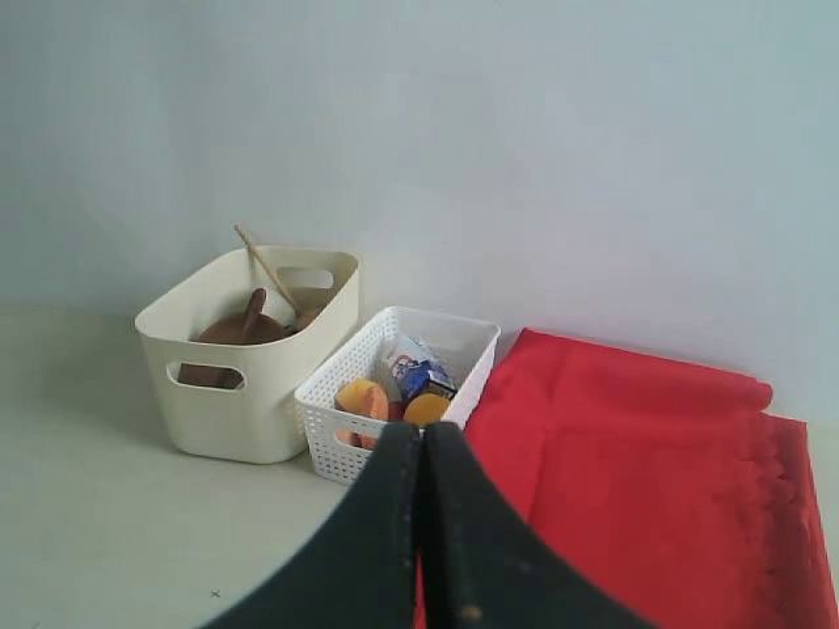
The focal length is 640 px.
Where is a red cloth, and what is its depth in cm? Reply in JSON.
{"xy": [648, 465], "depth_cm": 62.1}
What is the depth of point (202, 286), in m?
0.757
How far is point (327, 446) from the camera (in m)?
0.610
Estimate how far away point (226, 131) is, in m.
0.774
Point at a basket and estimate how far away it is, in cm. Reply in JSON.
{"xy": [249, 422], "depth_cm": 62.4}
